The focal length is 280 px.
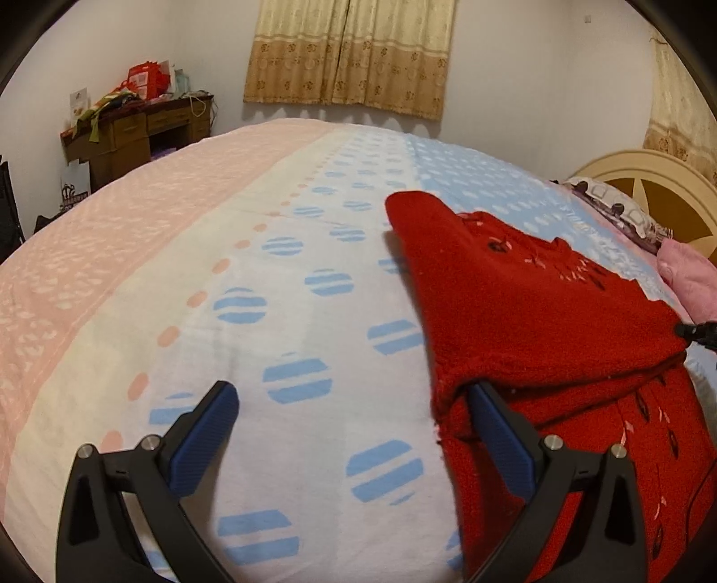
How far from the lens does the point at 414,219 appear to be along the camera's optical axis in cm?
17.5

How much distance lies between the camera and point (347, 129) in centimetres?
69.8

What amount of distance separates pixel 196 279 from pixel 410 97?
173.0 centimetres

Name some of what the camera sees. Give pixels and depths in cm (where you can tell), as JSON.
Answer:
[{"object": "headboard", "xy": [650, 189]}, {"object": "red knitted sweater", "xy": [538, 323], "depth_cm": 11.2}, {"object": "cluttered wooden desk", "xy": [135, 135]}, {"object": "bed sheet", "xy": [224, 292], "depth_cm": 14.4}]

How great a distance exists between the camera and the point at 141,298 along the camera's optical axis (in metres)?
0.125

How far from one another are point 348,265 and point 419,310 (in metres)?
0.056

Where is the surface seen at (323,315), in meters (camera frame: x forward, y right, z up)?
(0.143, -0.015, -0.005)

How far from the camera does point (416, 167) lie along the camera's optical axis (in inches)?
16.47

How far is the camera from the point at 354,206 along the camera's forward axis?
0.838 feet

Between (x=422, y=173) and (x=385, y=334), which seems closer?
(x=385, y=334)

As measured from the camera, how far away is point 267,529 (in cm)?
6.3

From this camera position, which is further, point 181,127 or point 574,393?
point 181,127

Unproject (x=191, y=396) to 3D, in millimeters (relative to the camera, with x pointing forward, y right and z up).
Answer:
(96, -68, -38)

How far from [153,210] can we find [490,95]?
1.915m

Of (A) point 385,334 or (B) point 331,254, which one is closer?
(A) point 385,334

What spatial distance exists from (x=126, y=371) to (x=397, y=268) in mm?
174

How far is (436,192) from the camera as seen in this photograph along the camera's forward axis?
32.6 cm

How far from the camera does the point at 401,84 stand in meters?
1.224
